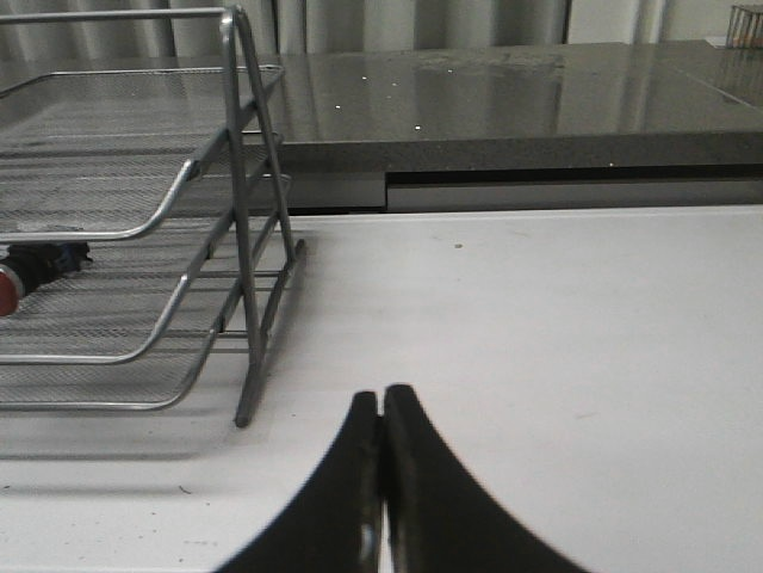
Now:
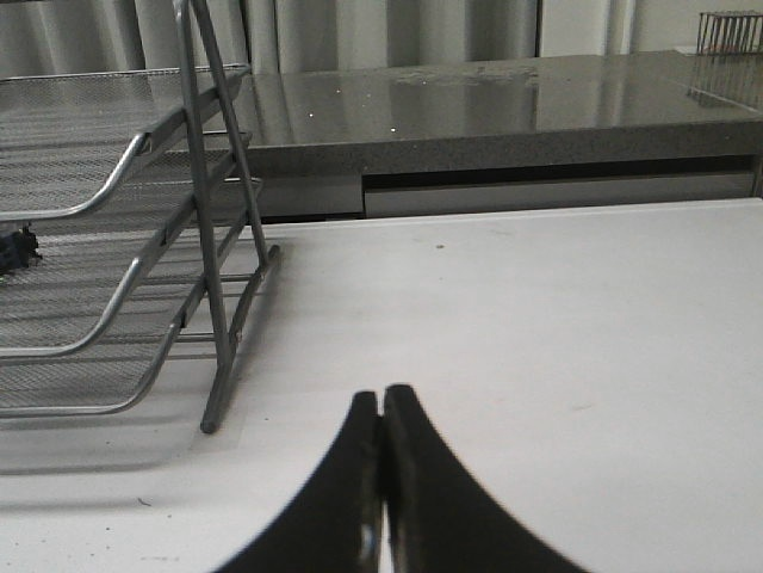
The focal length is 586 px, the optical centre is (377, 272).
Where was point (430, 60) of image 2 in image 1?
[457, 42]
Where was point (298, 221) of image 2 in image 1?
[323, 213]
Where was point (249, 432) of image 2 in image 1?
[278, 427]
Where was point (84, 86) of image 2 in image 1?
[122, 82]
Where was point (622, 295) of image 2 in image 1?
[632, 304]
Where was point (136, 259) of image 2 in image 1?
[184, 275]
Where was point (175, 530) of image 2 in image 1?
[214, 517]
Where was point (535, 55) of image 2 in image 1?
[563, 41]
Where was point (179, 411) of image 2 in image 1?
[214, 404]
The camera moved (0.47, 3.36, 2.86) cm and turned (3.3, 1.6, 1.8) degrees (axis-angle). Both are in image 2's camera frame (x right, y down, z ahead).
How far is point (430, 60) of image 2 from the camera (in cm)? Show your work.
Match in image 1: (457, 42)
Lens distortion: small
Corrected for the turn = (457, 42) rotated by (-3.3, -1.6, -1.8) degrees = (432, 79)
Disparity in y = 79 - 60 = 19 px
Pixels from centre = 79 - 272 = -193 px
Depth = (focal length * move down - pixels from centre * move ahead) / disparity = (586 * 3.36 - (-193) * 2.86) / 19 = (1968.96 - (-551.98)) / 19 = 2520.94 / 19 = 132.7 cm
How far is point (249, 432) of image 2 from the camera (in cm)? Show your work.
Match in image 1: (278, 427)
Lens distortion: small
Corrected for the turn = (278, 427) rotated by (-3.3, -1.6, -1.8) degrees = (265, 468)
Disparity in y = 468 - 432 = 36 px
Pixels from centre = 468 - 272 = 196 px
Depth = (focal length * move down - pixels from centre * move ahead) / disparity = (586 * 3.36 - 196 * 2.86) / 36 = (1968.96 - 560.56) / 36 = 1408.4 / 36 = 39.1 cm
